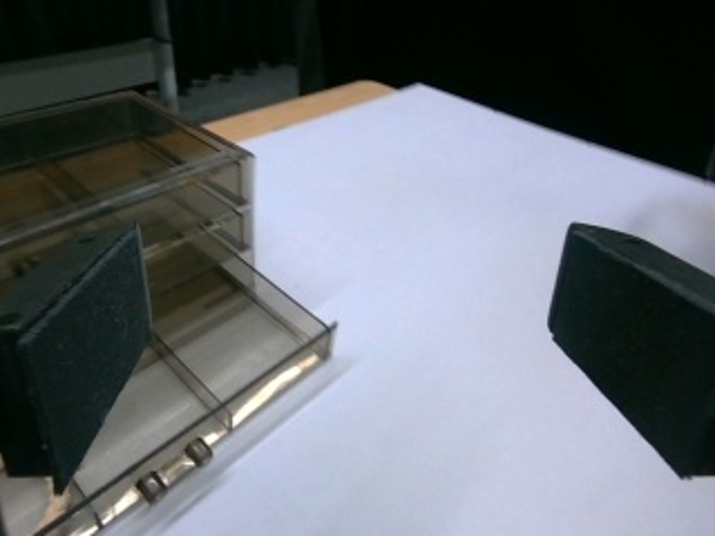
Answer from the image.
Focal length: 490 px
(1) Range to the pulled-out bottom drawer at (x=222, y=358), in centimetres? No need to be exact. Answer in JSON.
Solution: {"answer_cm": 29}
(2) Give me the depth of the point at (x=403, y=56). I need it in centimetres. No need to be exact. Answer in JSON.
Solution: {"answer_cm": 134}
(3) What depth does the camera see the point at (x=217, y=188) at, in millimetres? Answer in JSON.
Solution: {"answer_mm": 266}
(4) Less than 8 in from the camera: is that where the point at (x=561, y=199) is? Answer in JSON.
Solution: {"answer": false}
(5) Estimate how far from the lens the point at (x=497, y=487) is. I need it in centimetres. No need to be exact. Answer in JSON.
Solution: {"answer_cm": 25}
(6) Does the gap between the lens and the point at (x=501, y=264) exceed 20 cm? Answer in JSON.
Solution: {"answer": true}
